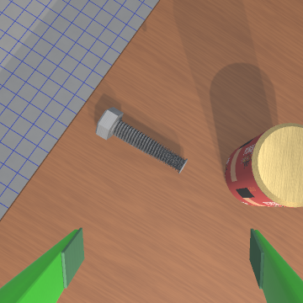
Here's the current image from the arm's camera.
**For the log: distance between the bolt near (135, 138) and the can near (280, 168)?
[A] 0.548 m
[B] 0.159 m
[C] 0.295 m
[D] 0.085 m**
[B] 0.159 m

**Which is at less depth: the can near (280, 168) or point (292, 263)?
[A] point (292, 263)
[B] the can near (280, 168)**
[B] the can near (280, 168)

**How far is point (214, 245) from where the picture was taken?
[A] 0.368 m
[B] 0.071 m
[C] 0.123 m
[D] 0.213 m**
[A] 0.368 m

